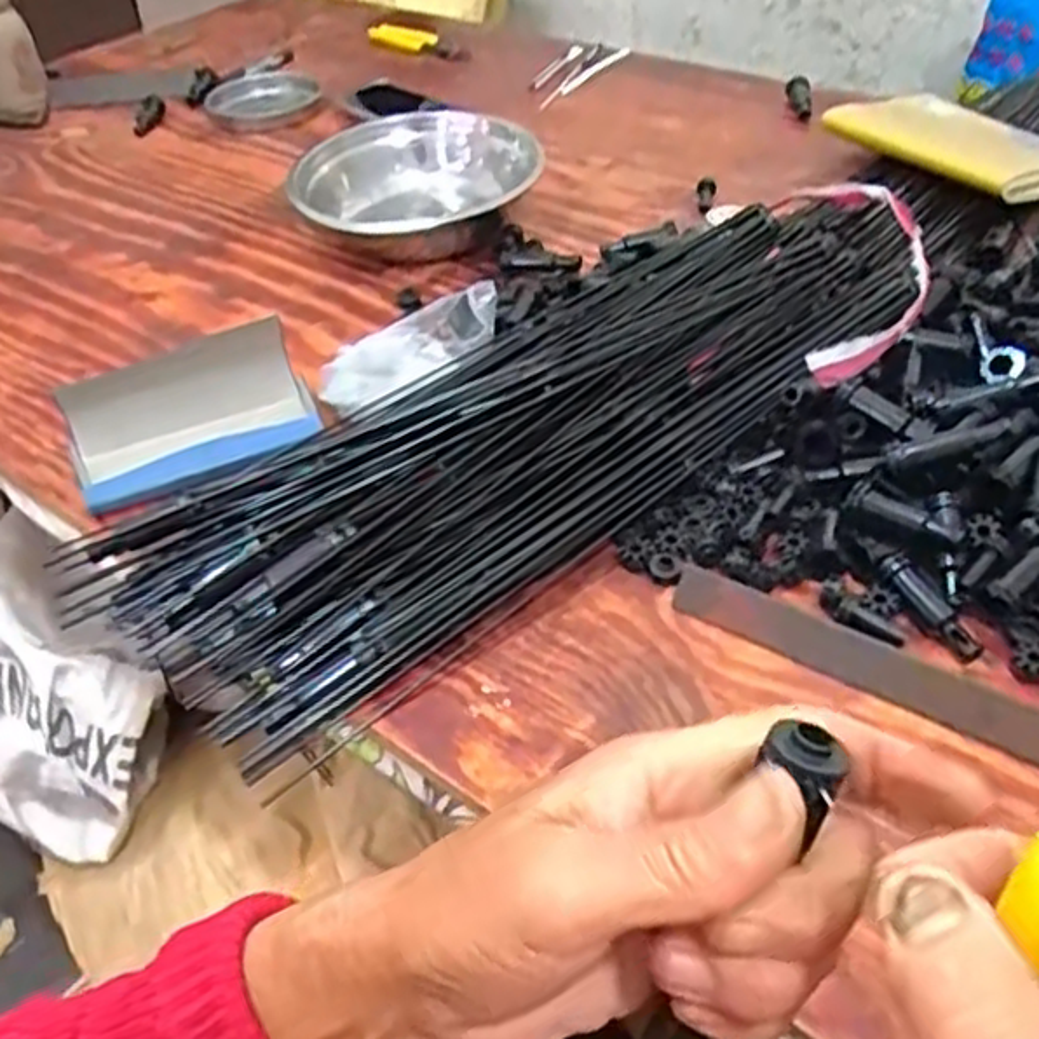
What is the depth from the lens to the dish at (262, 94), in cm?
118.5
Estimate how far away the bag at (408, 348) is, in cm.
67.2
